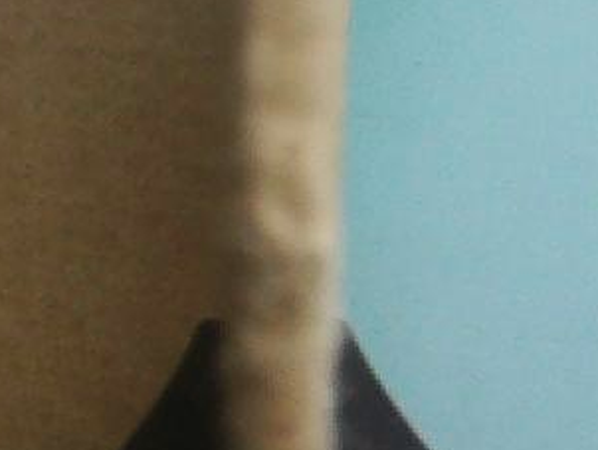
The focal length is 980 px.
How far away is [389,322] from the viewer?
39.1cm

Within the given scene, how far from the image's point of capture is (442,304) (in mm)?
392

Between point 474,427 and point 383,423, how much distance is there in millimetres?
289

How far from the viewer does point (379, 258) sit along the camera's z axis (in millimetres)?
400

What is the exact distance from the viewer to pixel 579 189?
40.8 centimetres

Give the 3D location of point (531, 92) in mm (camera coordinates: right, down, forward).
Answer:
(101, -58, 425)

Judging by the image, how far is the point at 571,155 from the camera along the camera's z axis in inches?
16.27

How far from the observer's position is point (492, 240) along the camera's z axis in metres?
0.401

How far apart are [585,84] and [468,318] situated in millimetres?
118

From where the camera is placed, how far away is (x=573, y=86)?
0.425m

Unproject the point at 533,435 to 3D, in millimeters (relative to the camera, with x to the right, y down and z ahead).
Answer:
(86, 76, 372)

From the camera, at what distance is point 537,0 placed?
1.448 ft

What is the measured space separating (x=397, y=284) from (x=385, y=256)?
0.012 meters

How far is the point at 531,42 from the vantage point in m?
0.433

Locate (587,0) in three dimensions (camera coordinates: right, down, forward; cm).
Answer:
(13.0, -10.1, 44.0)

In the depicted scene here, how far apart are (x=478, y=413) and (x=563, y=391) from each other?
0.033 m
